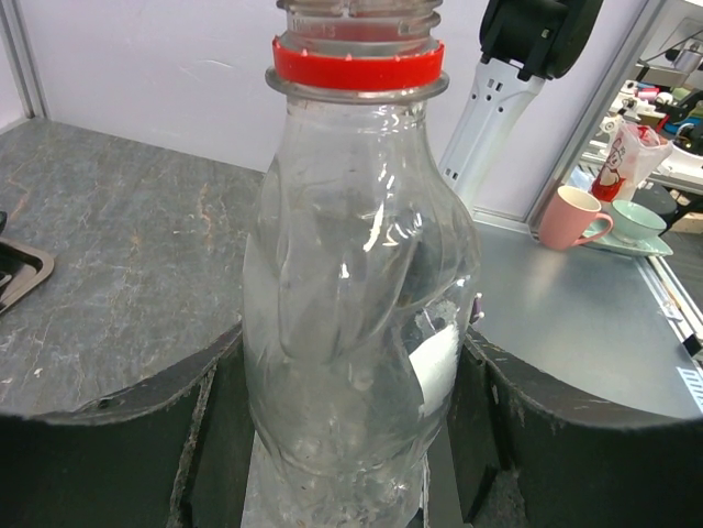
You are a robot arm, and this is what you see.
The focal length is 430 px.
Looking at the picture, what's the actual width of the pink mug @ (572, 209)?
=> 0.116 m.
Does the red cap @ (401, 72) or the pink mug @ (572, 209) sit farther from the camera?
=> The pink mug.
